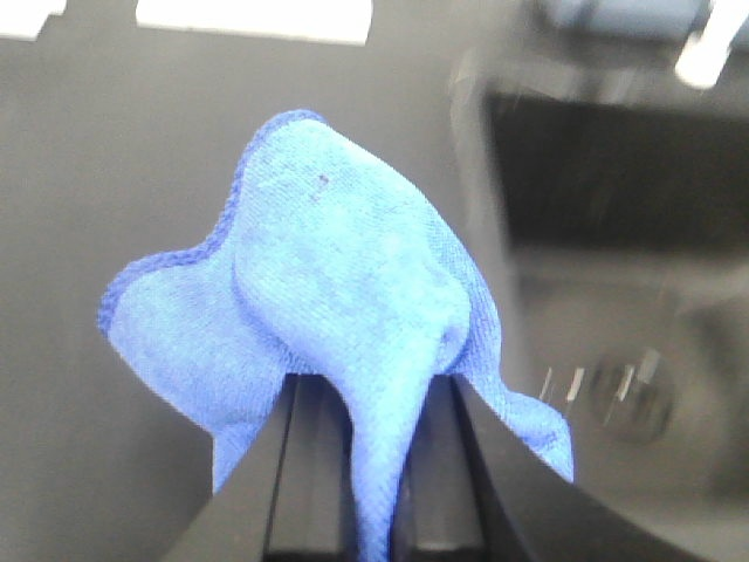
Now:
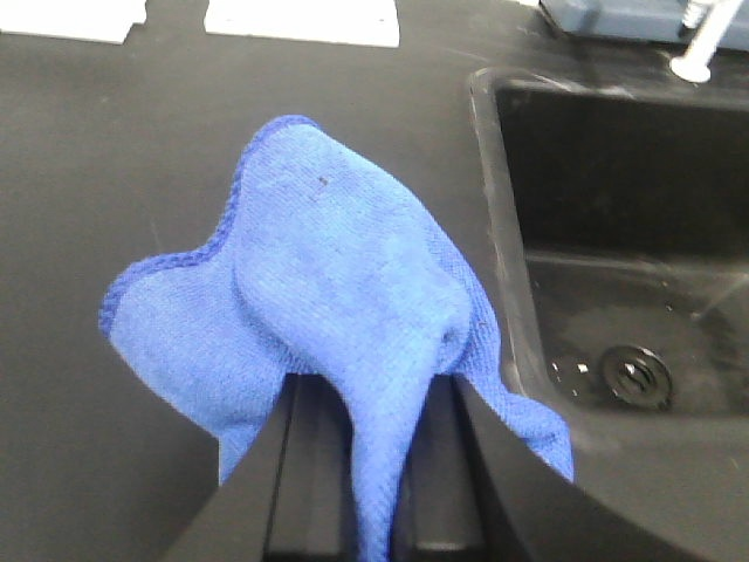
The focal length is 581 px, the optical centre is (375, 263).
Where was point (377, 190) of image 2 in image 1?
moved
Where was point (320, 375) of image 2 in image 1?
moved
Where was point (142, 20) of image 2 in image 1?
[60, 11]
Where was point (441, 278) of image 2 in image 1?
moved
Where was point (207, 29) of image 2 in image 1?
[139, 22]
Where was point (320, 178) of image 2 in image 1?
moved
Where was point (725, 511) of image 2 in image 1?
out of view
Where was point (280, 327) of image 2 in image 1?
moved
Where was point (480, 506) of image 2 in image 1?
on the gripper
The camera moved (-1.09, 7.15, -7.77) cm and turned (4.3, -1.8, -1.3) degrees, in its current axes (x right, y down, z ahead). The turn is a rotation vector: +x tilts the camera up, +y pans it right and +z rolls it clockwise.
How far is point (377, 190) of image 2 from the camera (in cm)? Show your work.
Same point in image 1: it moved, so can't triangulate
Depth ≈ 14.2 cm
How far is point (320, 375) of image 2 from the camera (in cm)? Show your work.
Same point in image 1: it moved, so can't triangulate
Depth ≈ 11.5 cm
